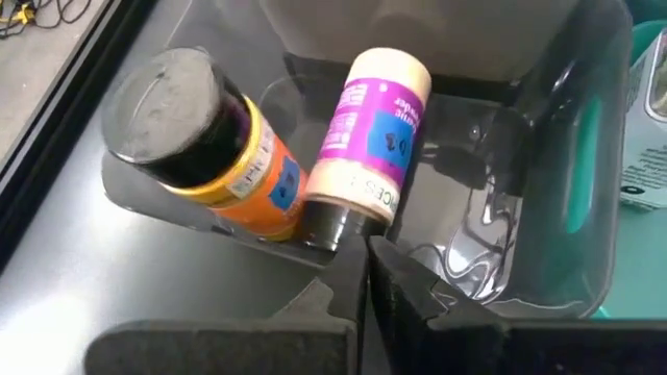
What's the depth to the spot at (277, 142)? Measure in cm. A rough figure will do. Its depth is about 15cm.
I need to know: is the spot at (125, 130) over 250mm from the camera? No
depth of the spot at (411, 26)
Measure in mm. 182mm.
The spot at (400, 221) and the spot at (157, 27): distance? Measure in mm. approx 284mm
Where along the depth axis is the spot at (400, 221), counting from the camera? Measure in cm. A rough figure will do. The depth is 20cm.
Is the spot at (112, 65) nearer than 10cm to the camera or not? No
